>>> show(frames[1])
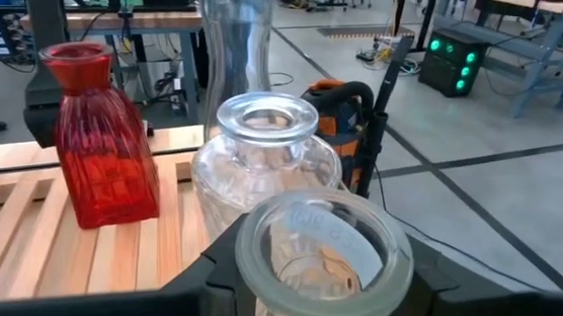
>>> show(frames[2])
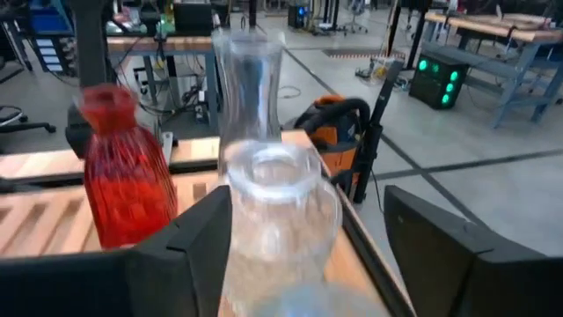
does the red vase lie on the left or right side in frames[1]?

left

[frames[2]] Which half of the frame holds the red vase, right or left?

left

